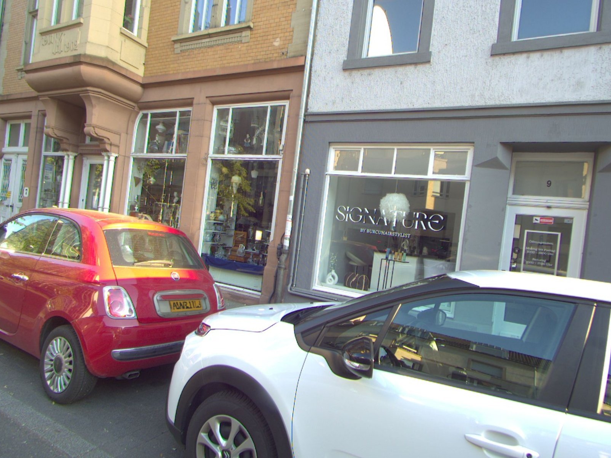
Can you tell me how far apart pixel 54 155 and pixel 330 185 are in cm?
897

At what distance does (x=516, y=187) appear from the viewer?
5765 millimetres

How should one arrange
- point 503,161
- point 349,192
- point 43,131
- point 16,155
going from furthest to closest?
point 16,155, point 43,131, point 349,192, point 503,161

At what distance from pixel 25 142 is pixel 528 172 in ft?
45.9

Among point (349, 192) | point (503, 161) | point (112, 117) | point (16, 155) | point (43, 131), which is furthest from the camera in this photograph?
point (16, 155)

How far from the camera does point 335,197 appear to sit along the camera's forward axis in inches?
279

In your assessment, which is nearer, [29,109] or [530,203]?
[530,203]

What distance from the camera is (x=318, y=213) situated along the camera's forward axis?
6685 mm

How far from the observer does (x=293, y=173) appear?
6.99m

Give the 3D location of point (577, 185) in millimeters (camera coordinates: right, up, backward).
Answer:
(3897, 603, -5411)

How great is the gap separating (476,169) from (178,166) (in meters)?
12.9

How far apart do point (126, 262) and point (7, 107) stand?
1270 cm

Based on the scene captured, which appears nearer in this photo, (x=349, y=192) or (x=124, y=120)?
(x=349, y=192)

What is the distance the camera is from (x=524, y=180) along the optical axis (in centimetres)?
575

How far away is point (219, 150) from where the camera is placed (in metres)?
8.34

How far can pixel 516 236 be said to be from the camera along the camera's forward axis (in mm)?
5680

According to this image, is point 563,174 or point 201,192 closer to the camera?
point 563,174

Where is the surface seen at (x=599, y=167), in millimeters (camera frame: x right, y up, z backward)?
(3977, 793, -5104)

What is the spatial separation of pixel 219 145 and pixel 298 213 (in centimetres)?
273

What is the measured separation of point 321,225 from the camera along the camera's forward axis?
6.64 meters

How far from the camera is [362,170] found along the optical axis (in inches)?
253

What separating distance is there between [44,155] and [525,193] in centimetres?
1253

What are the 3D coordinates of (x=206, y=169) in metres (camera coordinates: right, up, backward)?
(-2.13, 1.22, -8.14)
